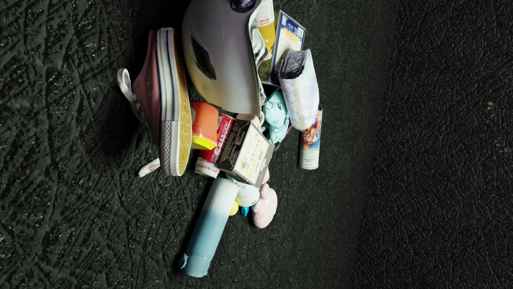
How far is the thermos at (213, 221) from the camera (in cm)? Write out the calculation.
Edges: (227, 179), (189, 275)
Physical size parallel to the image plane ≈ 23.1 cm
Size in pixels = √((227 - 189)² + (275 - 179)²) = 103 px
Focal length ≈ 370 px
Depth = focal length × physical size / size in pixels = 370 × 23.1 / 103 = 83.0 cm
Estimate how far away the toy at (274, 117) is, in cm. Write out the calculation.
Edges: (271, 94), (281, 141)
Physical size parallel to the image plane ≈ 13.2 cm
Size in pixels = √((281 - 271)² + (141 - 94)²) = 48 px
Depth = focal length × physical size / size in pixels = 370 × 13.2 / 48 = 101.8 cm
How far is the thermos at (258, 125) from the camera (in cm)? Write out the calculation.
Edges: (240, 113), (267, 180)
Physical size parallel to the image plane ≈ 18.3 cm
Size in pixels = √((267 - 240)² + (180 - 113)²) = 72 px
Depth = focal length × physical size / size in pixels = 370 × 18.3 / 72 = 94.0 cm
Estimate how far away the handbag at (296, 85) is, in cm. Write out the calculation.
Edges: (291, 49), (308, 128)
Physical size parallel to the image plane ≈ 21.5 cm
Size in pixels = √((308 - 291)² + (128 - 49)²) = 81 px
Depth = focal length × physical size / size in pixels = 370 × 21.5 / 81 = 98.2 cm
